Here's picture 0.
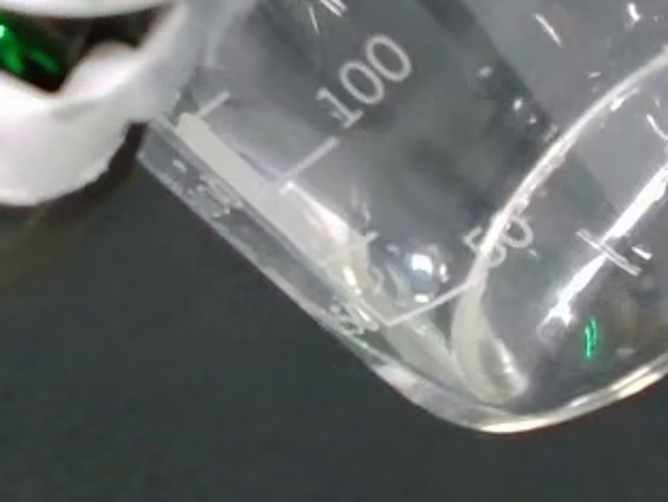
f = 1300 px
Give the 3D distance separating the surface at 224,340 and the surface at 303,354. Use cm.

About 1.5 cm.

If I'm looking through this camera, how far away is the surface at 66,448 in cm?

About 24.1 cm.

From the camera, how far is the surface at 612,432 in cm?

About 24.3 cm.

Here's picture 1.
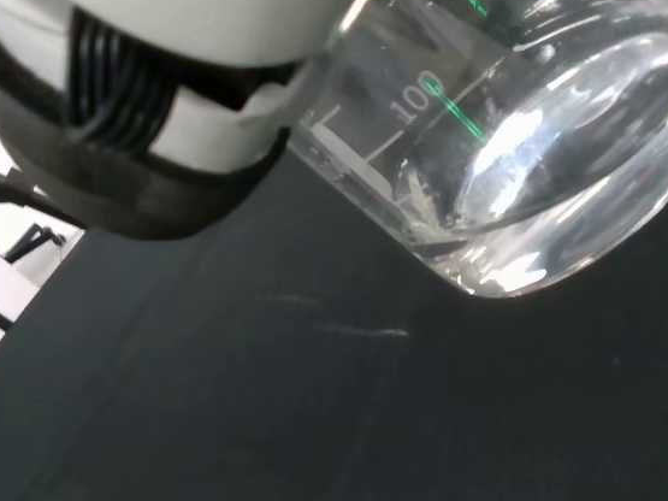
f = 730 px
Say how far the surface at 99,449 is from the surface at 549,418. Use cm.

About 28.4 cm.

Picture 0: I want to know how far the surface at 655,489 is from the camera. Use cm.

About 23.8 cm.

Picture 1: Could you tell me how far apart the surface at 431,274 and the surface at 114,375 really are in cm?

About 24.9 cm.

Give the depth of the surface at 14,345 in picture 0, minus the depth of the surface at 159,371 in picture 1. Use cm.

-21.1 cm.

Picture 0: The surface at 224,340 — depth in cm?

About 25.0 cm.

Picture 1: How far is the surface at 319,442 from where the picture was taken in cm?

About 32.1 cm.

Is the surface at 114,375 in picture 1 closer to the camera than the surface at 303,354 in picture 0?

No.

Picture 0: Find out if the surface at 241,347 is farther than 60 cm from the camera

No.

